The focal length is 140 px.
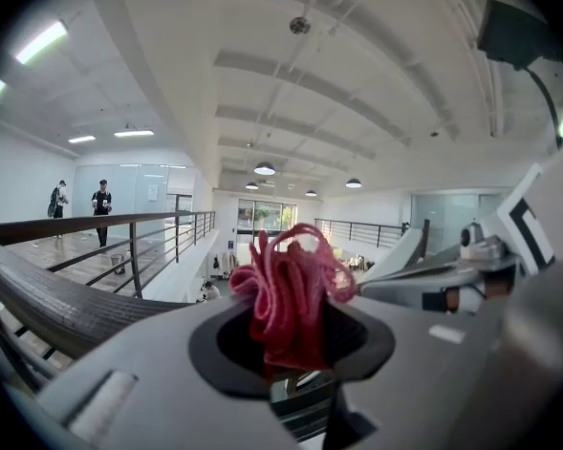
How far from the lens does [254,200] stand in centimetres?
734.7

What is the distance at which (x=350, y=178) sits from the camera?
5.83m

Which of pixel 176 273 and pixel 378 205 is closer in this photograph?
pixel 176 273

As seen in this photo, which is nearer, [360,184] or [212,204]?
[360,184]

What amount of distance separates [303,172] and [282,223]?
295.3 cm

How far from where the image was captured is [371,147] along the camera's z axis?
13.686 feet

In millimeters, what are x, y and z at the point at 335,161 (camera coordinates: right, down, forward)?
(2268, -2676, 5549)

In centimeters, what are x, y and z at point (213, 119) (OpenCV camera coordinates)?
(-173.6, -263.8, 293.0)

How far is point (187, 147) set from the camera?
199.2cm

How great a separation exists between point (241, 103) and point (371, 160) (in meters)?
4.89

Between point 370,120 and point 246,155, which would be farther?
point 246,155

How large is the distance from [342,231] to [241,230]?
5.10m

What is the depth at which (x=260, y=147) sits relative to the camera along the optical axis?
181.25 inches

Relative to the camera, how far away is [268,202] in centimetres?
767.2

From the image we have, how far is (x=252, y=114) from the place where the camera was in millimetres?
3104

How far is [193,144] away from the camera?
2100 millimetres

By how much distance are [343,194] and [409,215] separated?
294.6 centimetres

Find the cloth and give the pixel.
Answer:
[286, 282]
